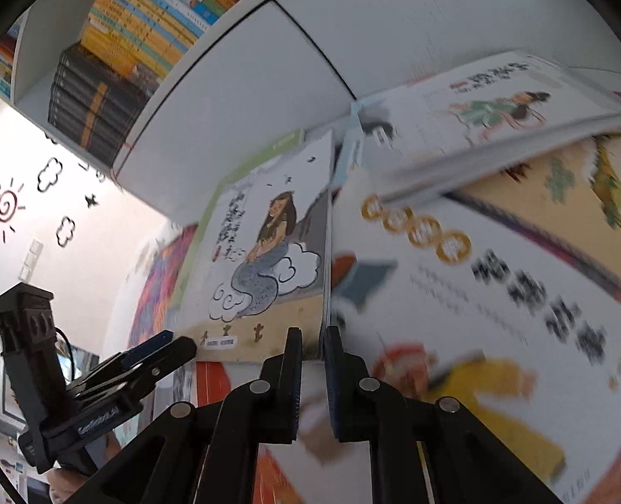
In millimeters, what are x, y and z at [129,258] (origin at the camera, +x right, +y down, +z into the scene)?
(-1133, 22, 1319)

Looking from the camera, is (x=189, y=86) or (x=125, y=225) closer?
(x=189, y=86)

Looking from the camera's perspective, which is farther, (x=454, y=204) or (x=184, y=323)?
(x=184, y=323)

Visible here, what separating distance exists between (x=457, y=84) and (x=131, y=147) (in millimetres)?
475

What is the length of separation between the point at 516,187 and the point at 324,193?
131 mm

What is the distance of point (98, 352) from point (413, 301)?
1.698 m

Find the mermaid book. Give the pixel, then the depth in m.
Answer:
(264, 267), 0.178 m

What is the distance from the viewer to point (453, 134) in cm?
13.0

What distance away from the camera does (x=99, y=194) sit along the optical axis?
119.9cm

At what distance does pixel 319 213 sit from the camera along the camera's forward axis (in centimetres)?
17.7

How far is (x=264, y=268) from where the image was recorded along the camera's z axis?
178mm

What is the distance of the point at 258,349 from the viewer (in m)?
0.144

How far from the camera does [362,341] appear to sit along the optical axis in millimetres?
116

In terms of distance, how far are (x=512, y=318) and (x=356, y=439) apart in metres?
0.079

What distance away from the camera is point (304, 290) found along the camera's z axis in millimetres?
147

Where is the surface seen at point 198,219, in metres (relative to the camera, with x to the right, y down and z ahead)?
(-0.176, -0.052, 0.376)

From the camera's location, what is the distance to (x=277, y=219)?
203mm

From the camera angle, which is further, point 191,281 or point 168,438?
point 191,281
